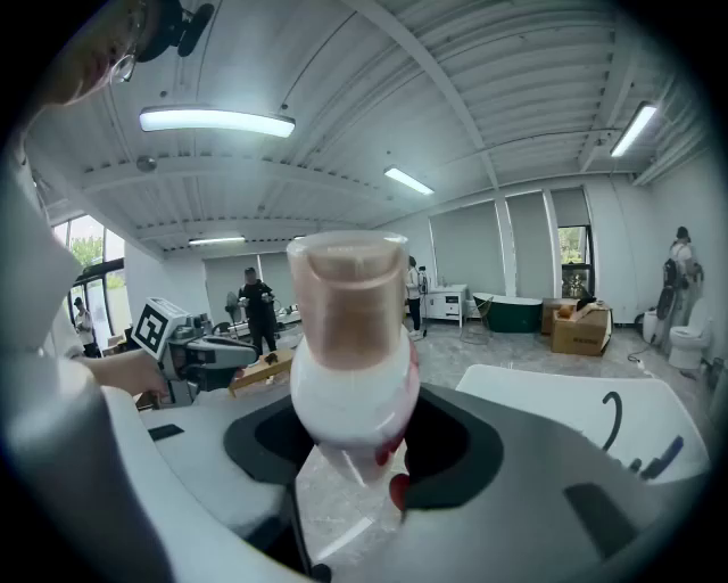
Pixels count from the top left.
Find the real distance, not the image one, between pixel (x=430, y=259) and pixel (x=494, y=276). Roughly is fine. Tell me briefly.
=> About 5 ft apart.
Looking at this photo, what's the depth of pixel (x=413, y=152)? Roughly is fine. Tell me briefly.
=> About 6 ft.
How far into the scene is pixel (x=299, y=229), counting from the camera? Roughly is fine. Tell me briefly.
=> Roughly 15 ft from the viewpoint.
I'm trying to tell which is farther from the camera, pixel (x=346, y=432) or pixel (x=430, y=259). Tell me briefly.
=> That's pixel (x=430, y=259).
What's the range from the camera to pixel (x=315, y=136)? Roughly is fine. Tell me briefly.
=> Depth: 5 ft.
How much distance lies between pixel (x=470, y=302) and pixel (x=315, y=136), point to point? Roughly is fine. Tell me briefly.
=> roughly 13 ft
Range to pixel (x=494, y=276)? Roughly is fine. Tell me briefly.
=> Estimated at 10 ft.
